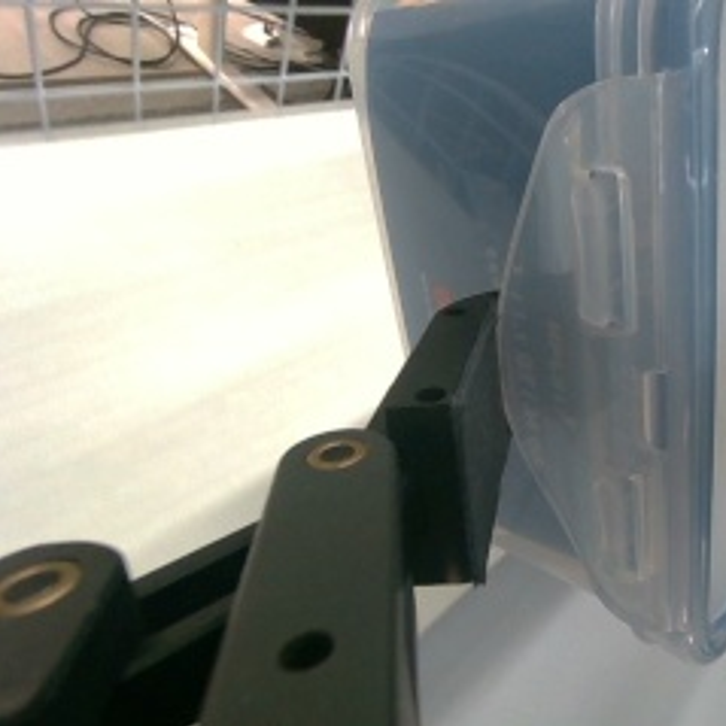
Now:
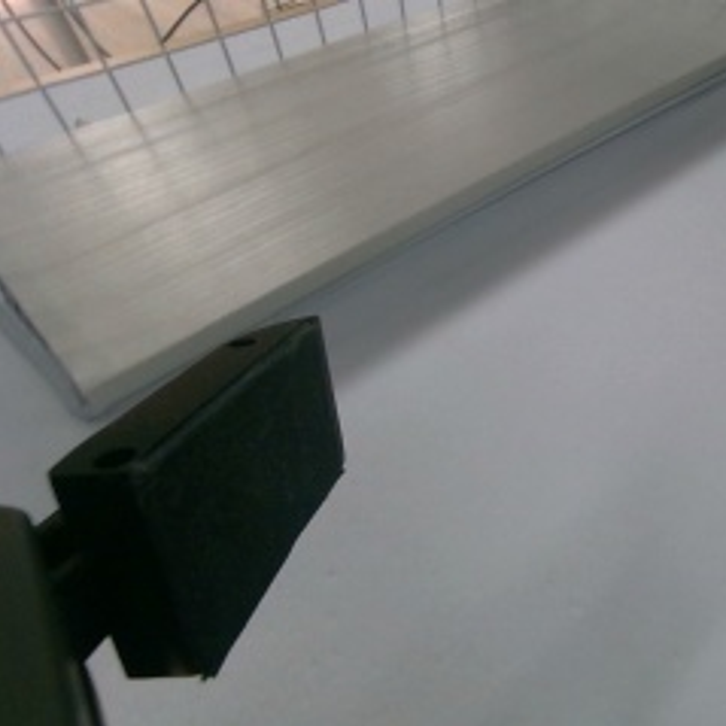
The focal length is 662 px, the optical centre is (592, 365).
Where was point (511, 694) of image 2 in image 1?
out of view
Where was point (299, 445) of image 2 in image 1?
on the gripper
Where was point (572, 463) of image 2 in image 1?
out of view
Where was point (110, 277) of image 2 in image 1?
out of view
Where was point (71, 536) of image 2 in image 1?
on the gripper
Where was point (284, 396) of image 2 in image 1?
on the gripper
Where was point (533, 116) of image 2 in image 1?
hidden
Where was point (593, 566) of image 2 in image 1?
out of view
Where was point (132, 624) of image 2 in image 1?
on the gripper
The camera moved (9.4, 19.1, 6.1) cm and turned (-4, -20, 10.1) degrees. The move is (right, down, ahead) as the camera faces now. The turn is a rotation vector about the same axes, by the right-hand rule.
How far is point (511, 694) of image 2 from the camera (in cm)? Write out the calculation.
In image 1: out of view, so can't triangulate
Estimated depth ≈ 15.9 cm
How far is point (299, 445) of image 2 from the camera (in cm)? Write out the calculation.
In image 1: it moves with the camera, so can't triangulate
Estimated depth ≈ 8.5 cm
